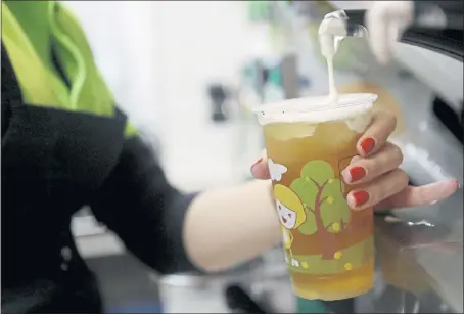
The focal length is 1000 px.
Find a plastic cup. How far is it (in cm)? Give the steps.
Position in the image: (320, 192)
Endpoints: (308, 98), (332, 299)
Span in pixels = √((332 − 308)² + (299 − 98)²) = 202 px
Actual span ≈ 15.0 cm
Depth = focal length × actual span / span in pixels = 1000 × 15.0 / 202 = 74.3 cm
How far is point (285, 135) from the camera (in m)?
0.741
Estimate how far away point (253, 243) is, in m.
0.937
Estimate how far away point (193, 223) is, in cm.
98.4
